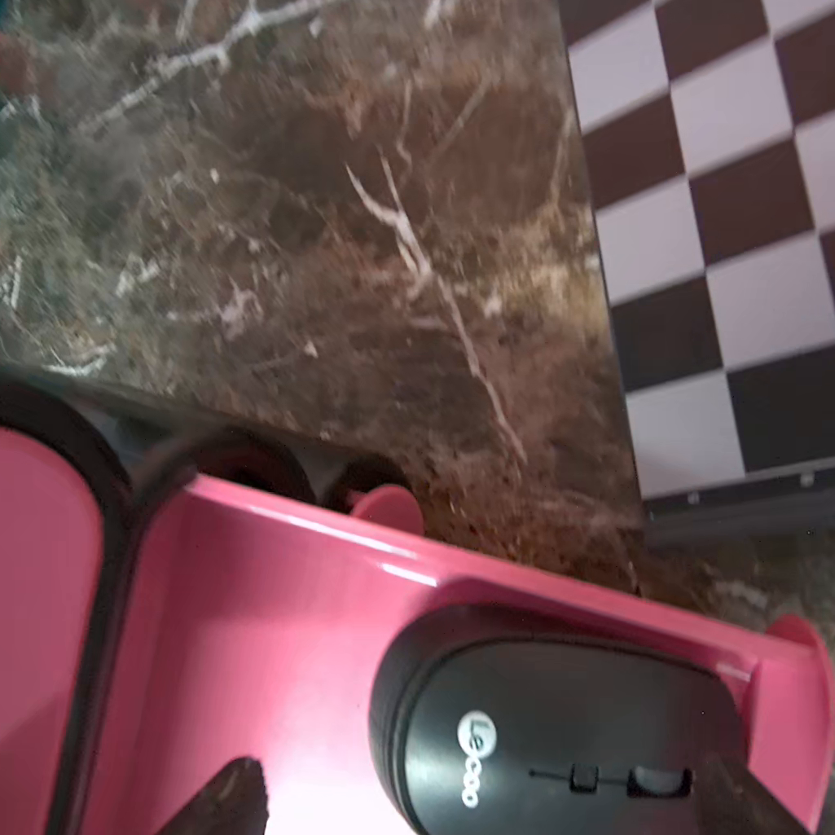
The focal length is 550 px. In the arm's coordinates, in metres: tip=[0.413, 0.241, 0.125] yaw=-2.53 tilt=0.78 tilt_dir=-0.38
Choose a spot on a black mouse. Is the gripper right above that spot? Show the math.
Black mouse: at (545, 732)
Where the gripper would land: (555, 728)
Error right in the image ≈ -0.003 m
Error up in the image ≈ 0.000 m
Image right, in the arm's axes = (cos(yaw), sin(yaw)) = (cos(-2.53), sin(-2.53)) = (-0.819, -0.574)
Image up, in the arm's axes = (-sin(yaw), cos(yaw)) = (0.574, -0.819)
Move = error right · image right + error up · image up = -0.003 · (-0.819, -0.574) + 0.000 · (0.574, -0.819) = (0.002, 0.002) m
Goal = tip + move = (0.413, 0.241) + (0.002, 0.002) = (0.415, 0.243) m
Distance to move = √(0.002² + 0.002²) = 0.003 m
Lined up (within 0.02 m)? 0.003 < 0.02, so yes
